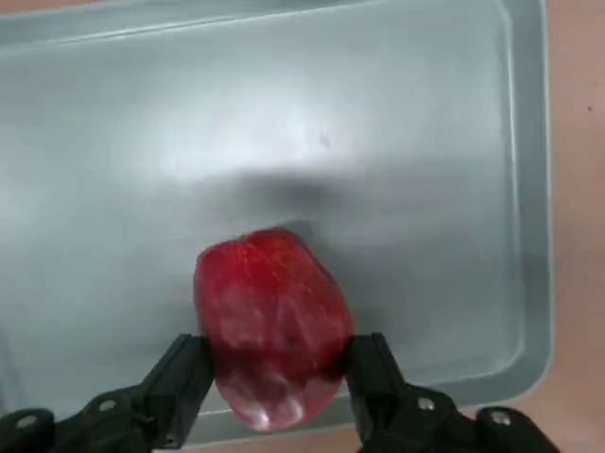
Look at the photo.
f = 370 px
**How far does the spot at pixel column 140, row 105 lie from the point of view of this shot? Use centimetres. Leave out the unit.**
19.9

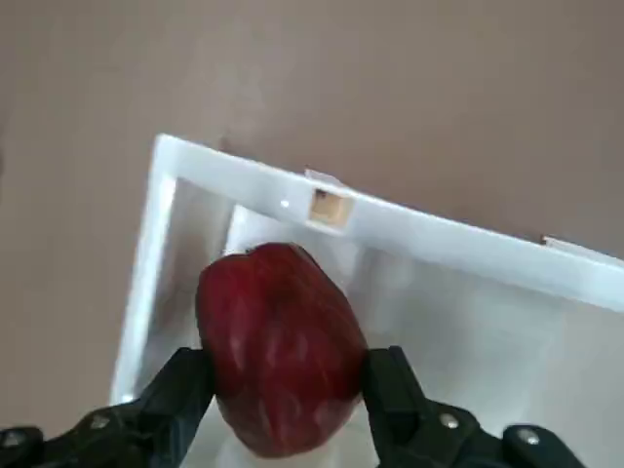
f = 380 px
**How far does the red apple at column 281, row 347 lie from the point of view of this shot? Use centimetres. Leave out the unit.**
11.9

